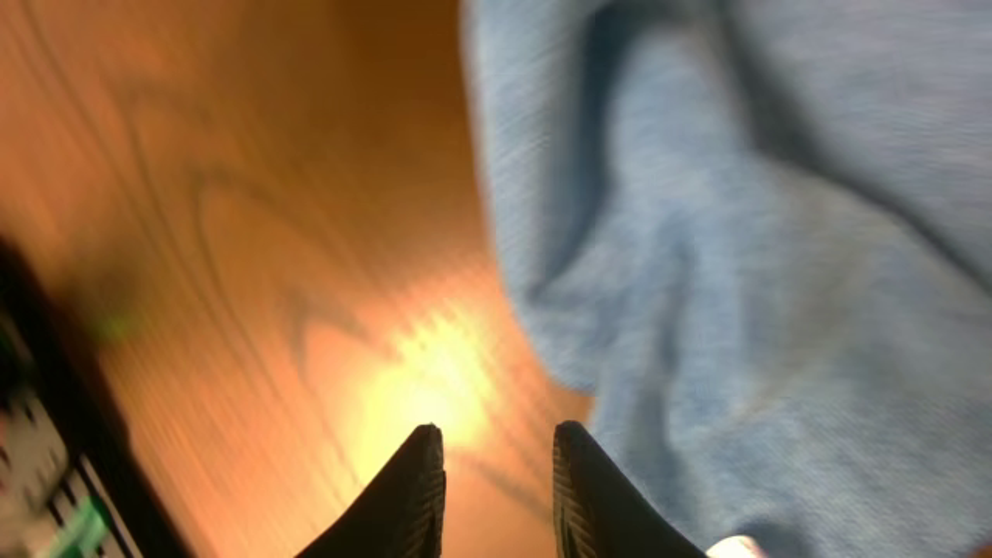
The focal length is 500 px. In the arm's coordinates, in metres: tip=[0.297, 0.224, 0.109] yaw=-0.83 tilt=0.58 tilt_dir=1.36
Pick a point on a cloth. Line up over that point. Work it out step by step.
Cloth: at (735, 146)
Going straight down, the gripper lands at: (596, 372)
Error right in the image ≈ 0.053 m
Error up in the image ≈ 0.088 m
Image right, in the arm's axes = (cos(yaw), sin(yaw)) = (cos(-0.83), sin(-0.83)) = (0.675, -0.738)
Image up, in the arm's axes = (-sin(yaw), cos(yaw)) = (0.738, 0.675)
Move = error right × image right + error up × image up = 0.053 × (0.675, -0.738) + 0.088 × (0.738, 0.675) = (0.101, 0.020) m
Target = tip + move = (0.297, 0.224) + (0.101, 0.020) = (0.398, 0.244) m
Length of the move = √(0.101² + 0.020²) = 0.103 m
Already lined up (within 0.02 m)? 0.103 ≥ 0.02, so no
